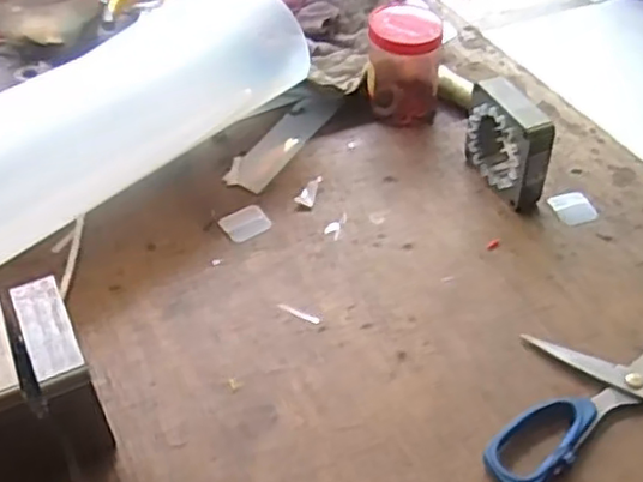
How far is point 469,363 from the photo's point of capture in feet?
1.54

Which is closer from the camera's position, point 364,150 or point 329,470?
point 329,470

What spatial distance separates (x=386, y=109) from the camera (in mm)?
656

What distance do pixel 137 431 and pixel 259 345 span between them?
8.7cm

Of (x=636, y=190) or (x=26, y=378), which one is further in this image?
(x=636, y=190)

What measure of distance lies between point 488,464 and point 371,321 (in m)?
0.13

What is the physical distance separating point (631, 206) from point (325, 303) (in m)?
0.25

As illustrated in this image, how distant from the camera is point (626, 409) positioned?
1.437 feet

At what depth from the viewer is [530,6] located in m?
2.25

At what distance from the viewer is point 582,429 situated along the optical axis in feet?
1.40

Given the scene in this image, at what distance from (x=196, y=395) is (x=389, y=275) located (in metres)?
0.15

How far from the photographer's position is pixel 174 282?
0.53 m

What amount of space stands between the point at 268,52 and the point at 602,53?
5.752ft

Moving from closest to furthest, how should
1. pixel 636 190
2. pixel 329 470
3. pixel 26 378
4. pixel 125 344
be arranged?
pixel 26 378 < pixel 329 470 < pixel 125 344 < pixel 636 190

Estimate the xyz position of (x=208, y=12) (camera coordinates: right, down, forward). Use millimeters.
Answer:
(-86, -176, 605)

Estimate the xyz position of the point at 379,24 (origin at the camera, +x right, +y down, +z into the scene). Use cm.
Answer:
(4.7, -17.2, 61.3)

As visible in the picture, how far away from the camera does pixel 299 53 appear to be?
0.61 meters

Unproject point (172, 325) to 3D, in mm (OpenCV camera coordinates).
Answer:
(-94, 54, 503)

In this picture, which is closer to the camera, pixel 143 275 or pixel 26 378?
pixel 26 378

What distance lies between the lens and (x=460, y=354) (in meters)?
0.48

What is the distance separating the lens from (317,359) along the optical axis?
0.48 metres

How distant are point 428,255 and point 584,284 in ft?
0.36

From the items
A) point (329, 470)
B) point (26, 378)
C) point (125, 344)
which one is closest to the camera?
point (26, 378)
